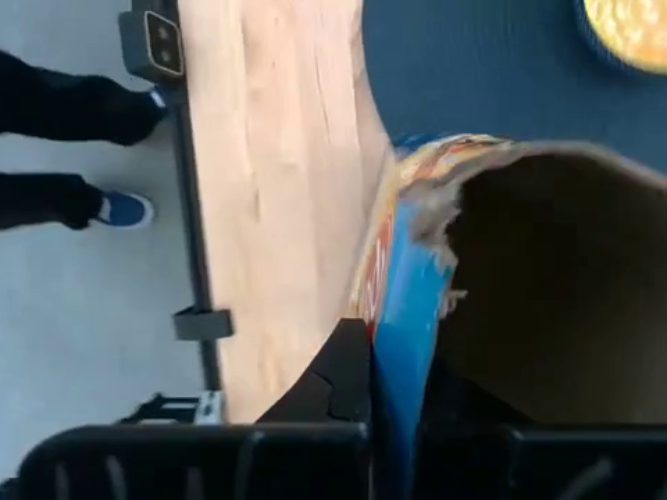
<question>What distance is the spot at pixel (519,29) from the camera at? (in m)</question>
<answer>0.339 metres</answer>
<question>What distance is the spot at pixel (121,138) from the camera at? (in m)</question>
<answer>1.174 metres</answer>
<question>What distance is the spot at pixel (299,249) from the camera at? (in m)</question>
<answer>0.398 metres</answer>
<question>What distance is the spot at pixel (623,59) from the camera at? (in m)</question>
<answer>0.283 metres</answer>
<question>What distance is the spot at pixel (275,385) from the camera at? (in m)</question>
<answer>0.420 metres</answer>
